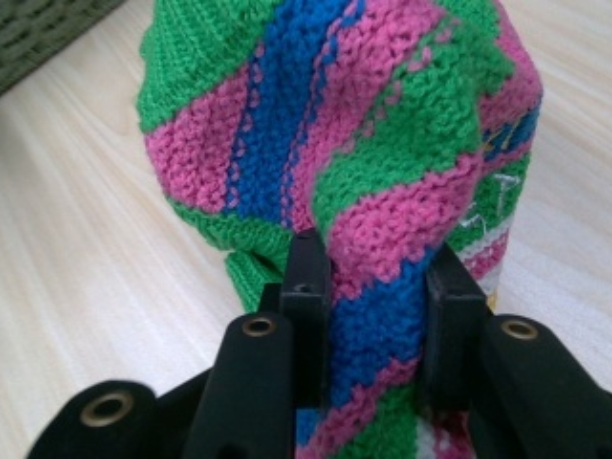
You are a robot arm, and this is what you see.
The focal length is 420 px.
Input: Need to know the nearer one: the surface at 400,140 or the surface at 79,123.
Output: the surface at 400,140
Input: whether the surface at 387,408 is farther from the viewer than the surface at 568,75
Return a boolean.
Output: false
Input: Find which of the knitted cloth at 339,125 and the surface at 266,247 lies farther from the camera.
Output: the surface at 266,247
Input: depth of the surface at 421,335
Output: ~7.8 cm
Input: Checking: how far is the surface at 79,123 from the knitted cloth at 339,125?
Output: ~25.5 cm
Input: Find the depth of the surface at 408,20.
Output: ~6.9 cm
